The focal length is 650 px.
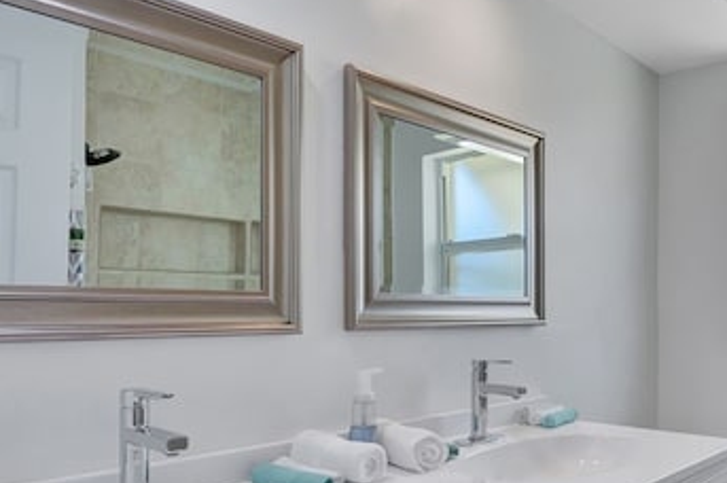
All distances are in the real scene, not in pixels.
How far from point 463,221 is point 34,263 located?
0.90 metres

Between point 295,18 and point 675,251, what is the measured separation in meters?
1.59

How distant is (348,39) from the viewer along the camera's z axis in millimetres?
1376

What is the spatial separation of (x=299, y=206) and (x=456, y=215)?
454 millimetres

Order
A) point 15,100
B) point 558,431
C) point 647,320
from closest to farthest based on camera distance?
1. point 15,100
2. point 558,431
3. point 647,320

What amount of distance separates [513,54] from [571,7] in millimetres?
296

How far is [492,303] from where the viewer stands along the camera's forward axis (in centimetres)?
159

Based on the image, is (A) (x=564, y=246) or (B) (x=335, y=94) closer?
(B) (x=335, y=94)

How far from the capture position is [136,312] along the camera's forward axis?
1.07m

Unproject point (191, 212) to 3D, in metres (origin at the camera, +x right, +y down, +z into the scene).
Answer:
(-0.27, -0.04, 1.15)

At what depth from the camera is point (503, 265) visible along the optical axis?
5.41ft

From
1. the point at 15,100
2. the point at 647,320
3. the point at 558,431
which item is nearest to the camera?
the point at 15,100

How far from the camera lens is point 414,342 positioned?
56.3 inches

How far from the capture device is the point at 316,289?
128cm

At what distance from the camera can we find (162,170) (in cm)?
113

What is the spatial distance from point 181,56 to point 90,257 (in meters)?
0.36

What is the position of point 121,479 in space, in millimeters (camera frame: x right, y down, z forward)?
(-336, 340, 962)

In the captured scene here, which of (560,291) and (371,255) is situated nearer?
(371,255)

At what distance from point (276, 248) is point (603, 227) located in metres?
1.21

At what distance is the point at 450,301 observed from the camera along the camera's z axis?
1503 millimetres

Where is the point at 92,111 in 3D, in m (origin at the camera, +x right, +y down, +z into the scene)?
(-0.39, -0.18, 1.07)

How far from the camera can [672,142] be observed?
227 cm

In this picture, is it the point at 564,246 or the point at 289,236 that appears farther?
the point at 564,246
